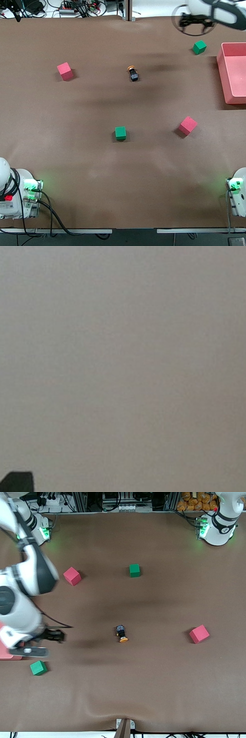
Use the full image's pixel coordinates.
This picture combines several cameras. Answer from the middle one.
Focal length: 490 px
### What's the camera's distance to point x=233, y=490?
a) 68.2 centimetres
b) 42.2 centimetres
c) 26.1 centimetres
a)

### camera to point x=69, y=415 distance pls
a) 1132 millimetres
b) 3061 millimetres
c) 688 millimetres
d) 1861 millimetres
c)

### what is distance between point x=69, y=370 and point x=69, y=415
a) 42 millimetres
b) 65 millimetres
b)

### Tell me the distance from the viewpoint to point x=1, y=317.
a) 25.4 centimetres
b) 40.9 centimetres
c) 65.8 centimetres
c)

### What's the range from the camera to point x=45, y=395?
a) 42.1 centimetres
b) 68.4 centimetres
b)

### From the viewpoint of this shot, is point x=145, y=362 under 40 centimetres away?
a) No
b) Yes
a)

